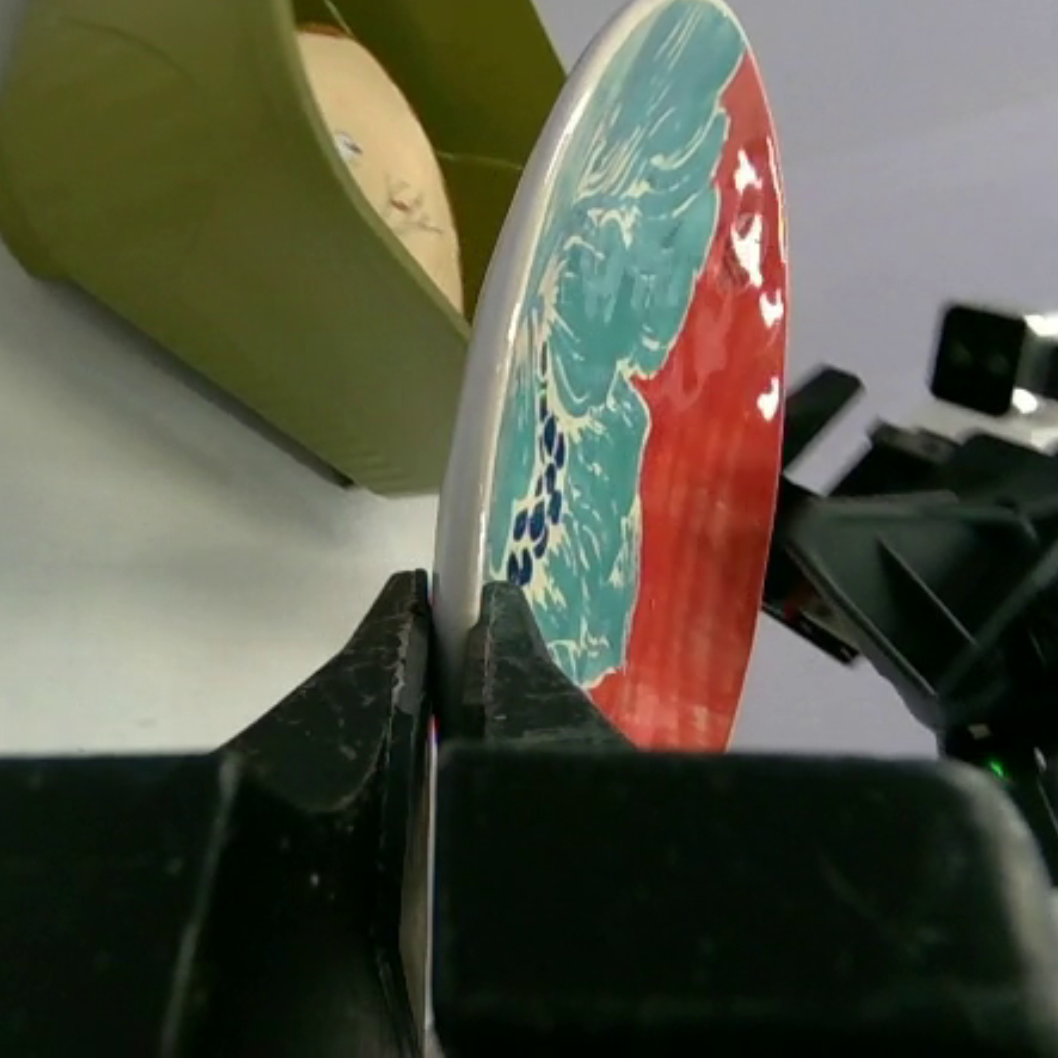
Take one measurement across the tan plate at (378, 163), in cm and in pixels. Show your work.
Physical size ≈ 16.6 cm
Edge pixels: (326, 31), (463, 305)
Size in the image = sqrt((463 - 326)^2 + (305 - 31)^2) = 306 px
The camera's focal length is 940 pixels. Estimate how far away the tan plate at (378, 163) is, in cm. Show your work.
Distance from the camera = focal length * physical size / size in the image = 940 * 16.6 / 306 = 51.0 cm
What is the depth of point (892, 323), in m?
0.894
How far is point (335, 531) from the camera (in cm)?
58.3
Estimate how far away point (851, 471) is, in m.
0.387
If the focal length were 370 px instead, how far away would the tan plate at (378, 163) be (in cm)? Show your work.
Distance from the camera = focal length * physical size / size in the image = 370 * 16.6 / 306 = 20.1 cm
